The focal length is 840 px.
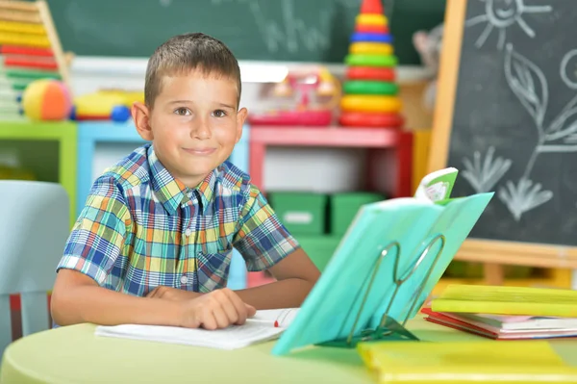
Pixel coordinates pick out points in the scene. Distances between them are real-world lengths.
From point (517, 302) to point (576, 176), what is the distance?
1.82 metres

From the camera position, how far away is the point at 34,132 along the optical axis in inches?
114

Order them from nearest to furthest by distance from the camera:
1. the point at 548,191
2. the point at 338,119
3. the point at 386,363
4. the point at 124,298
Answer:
the point at 386,363, the point at 124,298, the point at 548,191, the point at 338,119

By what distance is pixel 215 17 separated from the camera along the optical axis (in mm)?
3395

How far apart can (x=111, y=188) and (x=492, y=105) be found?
71.6 inches

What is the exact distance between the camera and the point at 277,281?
1.36 m

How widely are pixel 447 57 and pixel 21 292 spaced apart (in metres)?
1.95

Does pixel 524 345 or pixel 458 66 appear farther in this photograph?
pixel 458 66

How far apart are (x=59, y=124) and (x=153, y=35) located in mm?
657

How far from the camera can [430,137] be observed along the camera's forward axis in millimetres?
3105

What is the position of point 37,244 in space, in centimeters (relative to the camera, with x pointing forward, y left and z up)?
(133, 40, -8)

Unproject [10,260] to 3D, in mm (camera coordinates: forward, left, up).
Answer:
(1271, 420, -103)

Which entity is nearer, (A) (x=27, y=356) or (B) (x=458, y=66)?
(A) (x=27, y=356)

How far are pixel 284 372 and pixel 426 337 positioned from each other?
28cm

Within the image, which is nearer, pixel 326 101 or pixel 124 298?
pixel 124 298

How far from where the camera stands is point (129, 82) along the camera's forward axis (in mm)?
3369

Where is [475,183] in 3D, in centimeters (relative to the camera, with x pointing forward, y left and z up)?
(280, -62, 3)

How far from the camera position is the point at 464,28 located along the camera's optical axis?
2.89 metres

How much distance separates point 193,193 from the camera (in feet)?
4.54

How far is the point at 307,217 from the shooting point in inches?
121

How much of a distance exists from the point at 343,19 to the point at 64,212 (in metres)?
2.27

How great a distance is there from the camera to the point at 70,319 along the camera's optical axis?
1.07 meters

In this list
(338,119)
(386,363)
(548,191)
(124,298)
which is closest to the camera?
(386,363)
